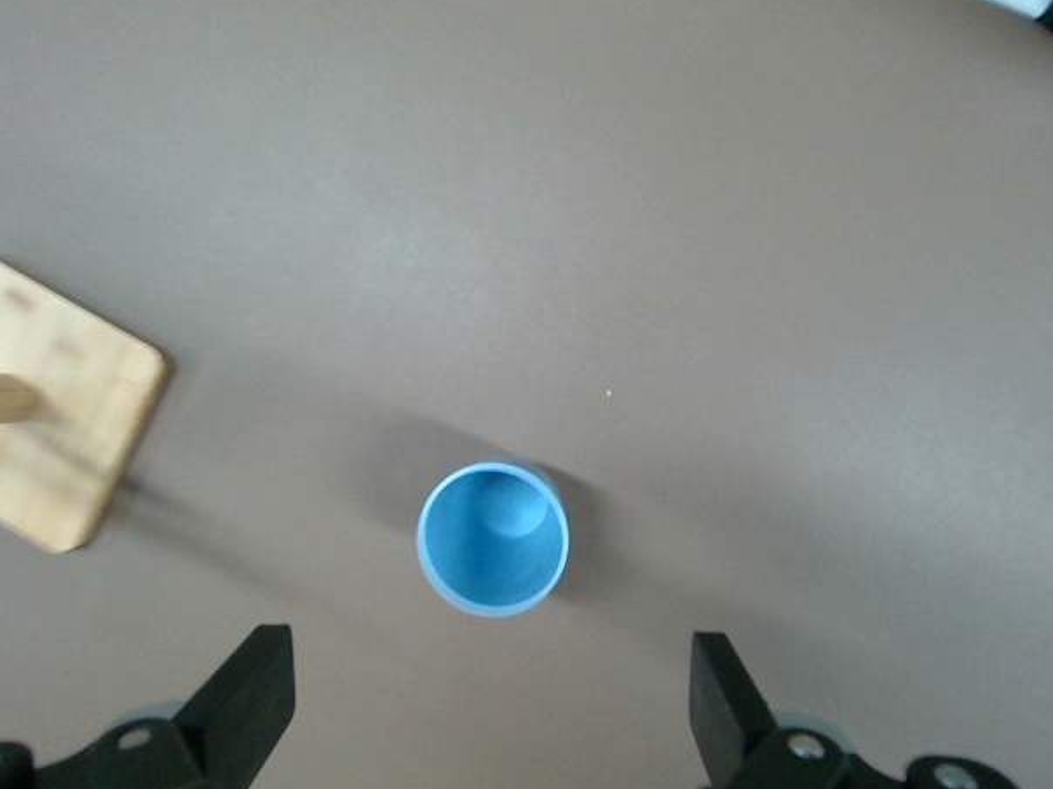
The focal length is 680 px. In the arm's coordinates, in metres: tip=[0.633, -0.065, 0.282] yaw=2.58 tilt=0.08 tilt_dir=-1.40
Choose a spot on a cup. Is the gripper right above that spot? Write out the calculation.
Cup: at (492, 526)
Where the gripper would land: (543, 493)
Offset right in the picture ≈ -0.035 m
Offset up in the picture ≈ -0.023 m
Picture right, in the arm's axes = (cos(yaw), sin(yaw)) = (cos(2.58), sin(2.58)) = (-0.846, 0.533)
Picture up, in the arm's axes = (-sin(yaw), cos(yaw)) = (-0.533, -0.846)
Move = offset right × picture right + offset up × picture up = -0.035 × (-0.846, 0.533) + (-0.023) × (-0.533, -0.846) = (0.042, 0.001) m
Goal = tip + move = (0.633, -0.065) + (0.042, 0.001) = (0.675, -0.064) m
Distance to move = √(0.042² + 0.001²) = 0.042 m
Lined up (within 0.02 m)? 0.042 ≥ 0.02, so no
